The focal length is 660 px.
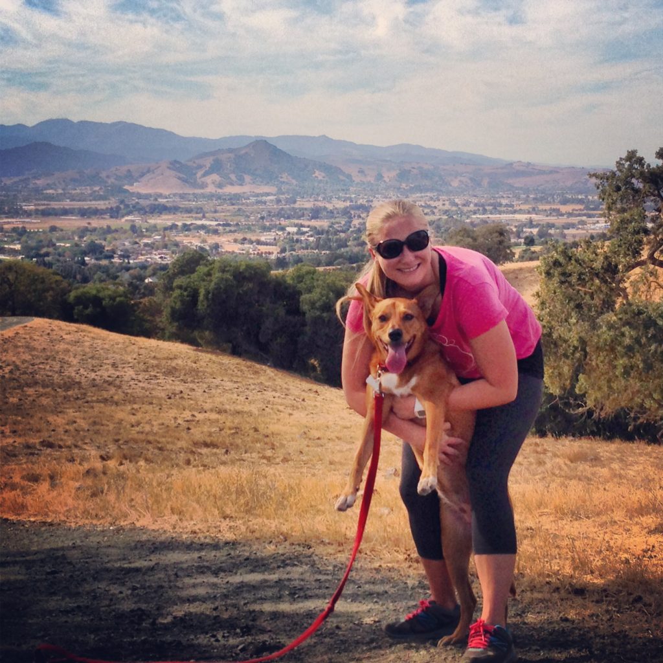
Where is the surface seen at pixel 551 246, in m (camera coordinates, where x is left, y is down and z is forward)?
(-6.43, -2.48, 19.17)

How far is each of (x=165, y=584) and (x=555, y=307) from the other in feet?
53.2

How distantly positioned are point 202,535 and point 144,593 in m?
1.74

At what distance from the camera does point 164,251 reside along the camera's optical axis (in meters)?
46.8

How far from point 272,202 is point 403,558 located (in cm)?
6646

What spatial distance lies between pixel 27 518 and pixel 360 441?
19.5 ft

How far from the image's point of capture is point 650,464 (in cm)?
1477

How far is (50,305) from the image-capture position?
35.0 metres

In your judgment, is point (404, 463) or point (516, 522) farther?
point (516, 522)

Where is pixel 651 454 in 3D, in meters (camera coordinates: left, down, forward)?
(-8.29, 3.18, 17.06)

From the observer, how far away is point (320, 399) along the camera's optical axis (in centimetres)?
2914

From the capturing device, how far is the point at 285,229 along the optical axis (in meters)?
57.8

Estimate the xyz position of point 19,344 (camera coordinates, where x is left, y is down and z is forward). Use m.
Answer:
(11.61, 0.49, 24.47)

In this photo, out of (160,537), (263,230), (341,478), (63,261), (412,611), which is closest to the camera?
(412,611)

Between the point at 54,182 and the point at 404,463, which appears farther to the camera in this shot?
the point at 54,182

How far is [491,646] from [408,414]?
4.02 feet

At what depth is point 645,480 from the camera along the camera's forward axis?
11.2m

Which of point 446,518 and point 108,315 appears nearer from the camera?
point 446,518

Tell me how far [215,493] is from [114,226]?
1241 inches

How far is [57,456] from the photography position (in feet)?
43.5

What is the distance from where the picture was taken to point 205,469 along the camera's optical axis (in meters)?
12.7

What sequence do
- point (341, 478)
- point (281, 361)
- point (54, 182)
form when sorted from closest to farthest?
point (341, 478) → point (54, 182) → point (281, 361)

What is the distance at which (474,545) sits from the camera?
3.41 metres
